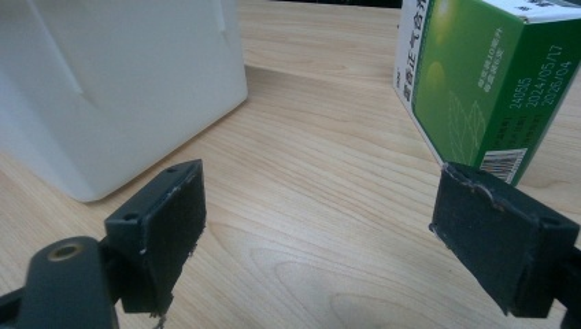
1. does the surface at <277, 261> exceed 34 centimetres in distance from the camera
no
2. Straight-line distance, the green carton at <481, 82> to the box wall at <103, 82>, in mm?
186 millimetres
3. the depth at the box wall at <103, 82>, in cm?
15 centimetres
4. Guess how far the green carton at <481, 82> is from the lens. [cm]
13 centimetres
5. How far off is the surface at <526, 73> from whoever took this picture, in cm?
12 centimetres
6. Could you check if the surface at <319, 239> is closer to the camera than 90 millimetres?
no
